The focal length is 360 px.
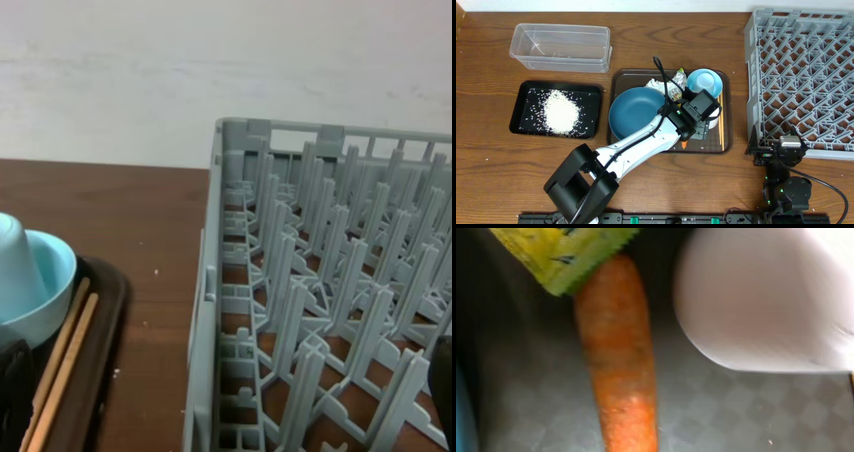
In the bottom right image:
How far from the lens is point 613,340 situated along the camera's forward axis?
135 millimetres

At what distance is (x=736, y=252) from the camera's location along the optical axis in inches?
4.02

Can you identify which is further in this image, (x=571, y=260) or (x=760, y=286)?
(x=571, y=260)

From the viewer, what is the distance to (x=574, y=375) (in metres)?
0.160

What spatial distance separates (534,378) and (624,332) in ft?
0.169

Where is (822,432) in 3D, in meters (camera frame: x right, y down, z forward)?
(0.083, 0.046, 0.174)

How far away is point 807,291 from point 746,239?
0.075 ft

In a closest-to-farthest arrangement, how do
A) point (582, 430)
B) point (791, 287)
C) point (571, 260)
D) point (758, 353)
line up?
point (791, 287) → point (758, 353) → point (571, 260) → point (582, 430)

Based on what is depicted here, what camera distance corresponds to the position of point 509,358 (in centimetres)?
15.6

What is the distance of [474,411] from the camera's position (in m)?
0.156

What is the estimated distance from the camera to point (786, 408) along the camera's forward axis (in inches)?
6.74

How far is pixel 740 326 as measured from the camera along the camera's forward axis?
0.111 m

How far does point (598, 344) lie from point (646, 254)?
5.0cm

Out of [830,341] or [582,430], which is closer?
[830,341]

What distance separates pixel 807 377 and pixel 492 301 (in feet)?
0.487

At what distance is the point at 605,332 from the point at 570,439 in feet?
0.190

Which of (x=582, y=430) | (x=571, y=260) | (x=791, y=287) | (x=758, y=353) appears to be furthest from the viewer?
(x=582, y=430)

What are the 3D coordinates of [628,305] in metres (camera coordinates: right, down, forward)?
(-0.010, -0.013, 0.135)

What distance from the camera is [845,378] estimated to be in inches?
6.86

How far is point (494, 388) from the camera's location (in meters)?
0.156

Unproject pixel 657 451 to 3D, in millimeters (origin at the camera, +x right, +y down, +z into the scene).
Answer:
(1, 47, 150)

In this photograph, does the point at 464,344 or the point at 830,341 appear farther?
the point at 464,344
